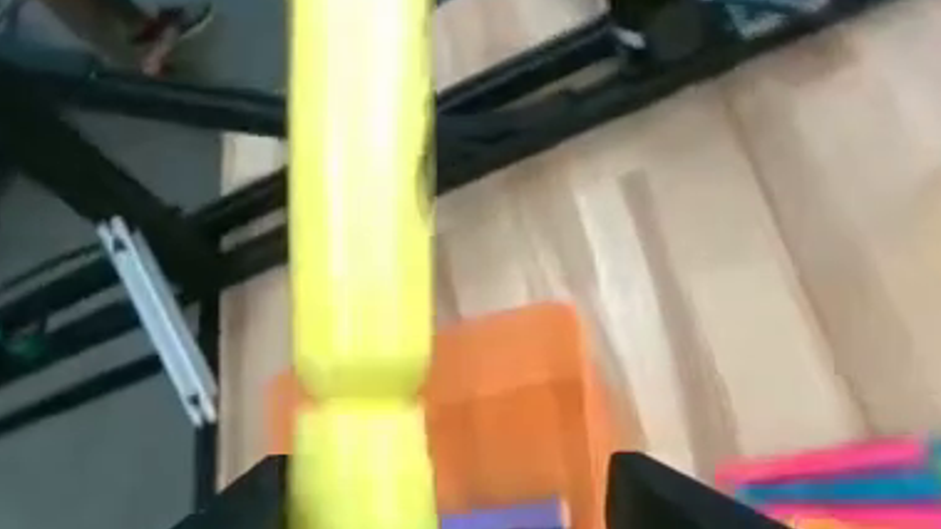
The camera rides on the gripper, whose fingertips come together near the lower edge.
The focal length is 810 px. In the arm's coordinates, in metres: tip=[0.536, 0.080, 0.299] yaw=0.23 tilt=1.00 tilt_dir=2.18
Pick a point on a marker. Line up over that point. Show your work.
Marker: pixel (361, 291)
Spot straight below the gripper: (468, 496)
Error right in the image ~ 0.001 m
Error up in the image ~ 0.016 m
Image right, in the arm's axes = (cos(yaw), sin(yaw)) = (cos(0.23), sin(0.23)) = (0.974, 0.228)
Image up, in the arm's axes = (-sin(yaw), cos(yaw)) = (-0.228, 0.974)
Move = error right * image right + error up * image up = 0.001 * (0.974, 0.228) + 0.016 * (-0.228, 0.974) = (-0.003, 0.016) m
New position = tip + move = (0.536, 0.080) + (-0.003, 0.016) = (0.533, 0.096) m
Length of the move = sqrt((-0.003)**2 + 0.016**2) = 0.016 m
Lined up before moving (within 0.02 m)? 0.016 < 0.02, so yes
